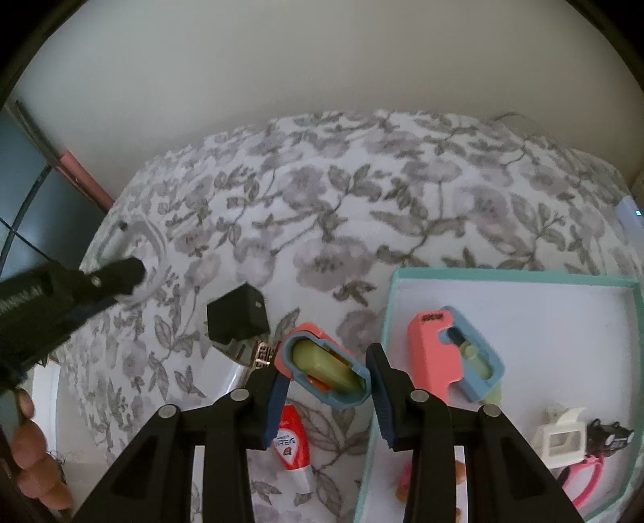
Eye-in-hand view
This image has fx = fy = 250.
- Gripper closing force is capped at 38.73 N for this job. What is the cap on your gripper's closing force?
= The closing force is capped at 38.73 N.
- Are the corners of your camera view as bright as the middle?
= No, the upper corners are dark while the middle is well lit.
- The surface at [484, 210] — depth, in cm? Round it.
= 21
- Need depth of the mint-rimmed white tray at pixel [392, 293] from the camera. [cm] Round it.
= 17
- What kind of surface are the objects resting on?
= They are on a white covering with a grey floral pattern.
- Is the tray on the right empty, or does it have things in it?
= It has things in it
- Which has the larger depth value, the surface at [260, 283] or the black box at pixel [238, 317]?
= surface at [260, 283]
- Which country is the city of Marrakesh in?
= Morocco
